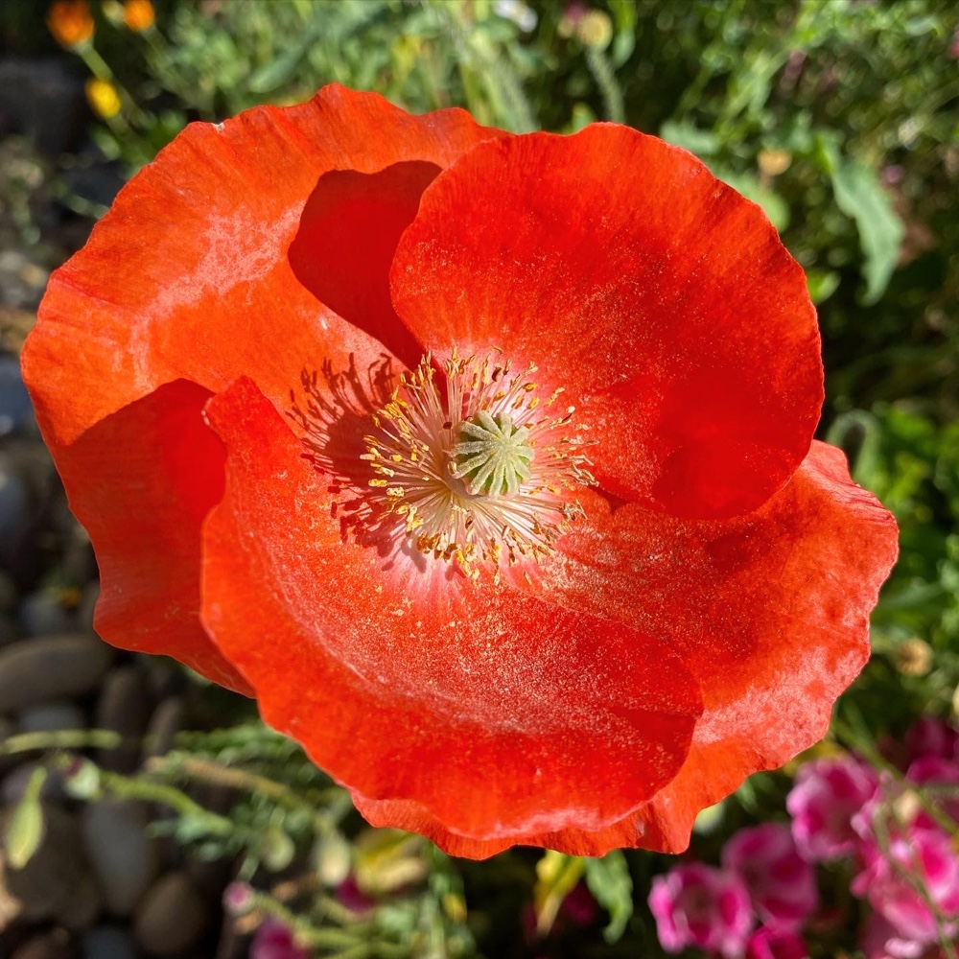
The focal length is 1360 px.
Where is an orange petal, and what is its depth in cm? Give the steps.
Position in the image: (425, 661)
Edges: (210, 523), (651, 795)
Apparent size = √((651 - 210)² + (795 - 523)²) = 518 px
True size ≈ 4.5 cm
Distance from the camera = focal length · true size / apparent size = 1360 · 4.5 / 518 = 11.8 cm
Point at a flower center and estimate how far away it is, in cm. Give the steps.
Position in the image: (477, 463)
Edges: (385, 406), (571, 521)
Apparent size = √((571 - 385)² + (521 - 406)²) = 219 px
True size ≈ 2.2 cm
Distance from the camera = focal length · true size / apparent size = 1360 · 2.2 / 219 = 13.7 cm
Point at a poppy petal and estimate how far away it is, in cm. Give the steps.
Position in the image: (228, 301)
Edges: (99, 622), (372, 95)
Apparent size = √((372 - 99)² + (622 - 95)²) = 594 px
True size ≈ 5.3 cm
Distance from the camera = focal length · true size / apparent size = 1360 · 5.3 / 594 = 12.1 cm
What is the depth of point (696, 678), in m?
0.125
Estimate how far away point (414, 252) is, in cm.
12.6
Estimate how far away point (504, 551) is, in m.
0.140
